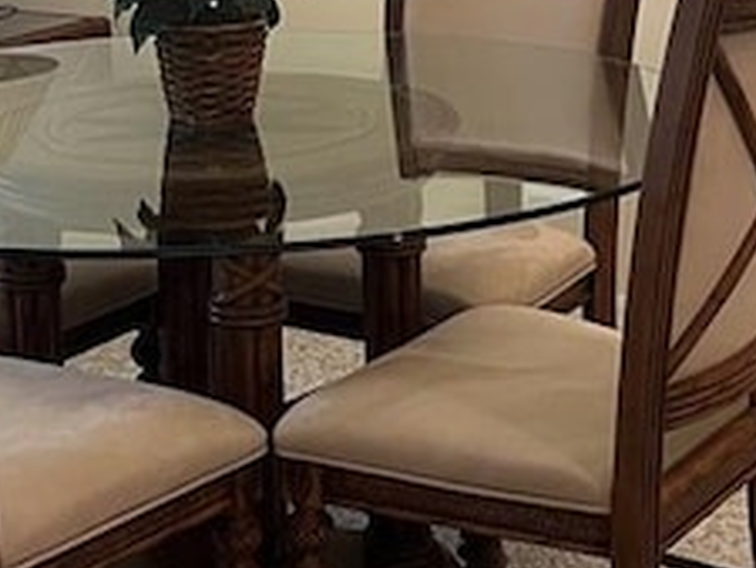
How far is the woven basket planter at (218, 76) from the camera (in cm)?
269.9
